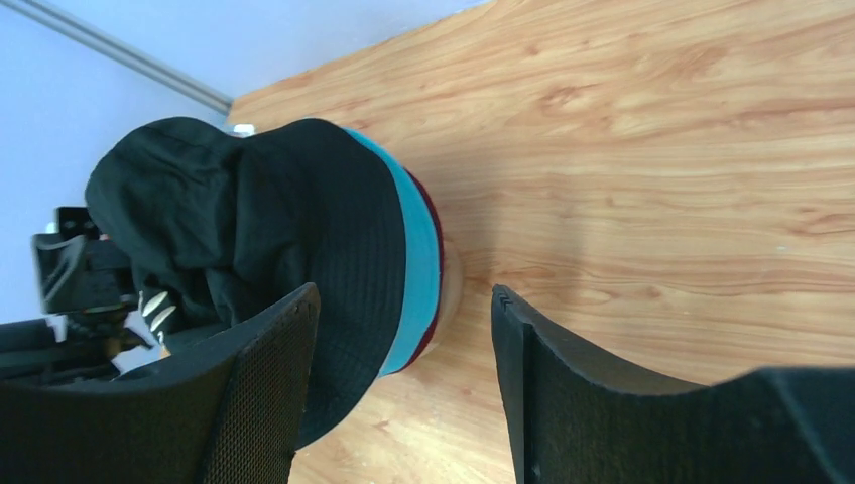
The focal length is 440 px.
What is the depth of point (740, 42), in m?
0.332
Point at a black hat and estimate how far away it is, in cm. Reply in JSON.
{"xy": [244, 217], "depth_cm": 25.1}
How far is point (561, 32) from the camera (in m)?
0.438
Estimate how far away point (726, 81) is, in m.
0.331
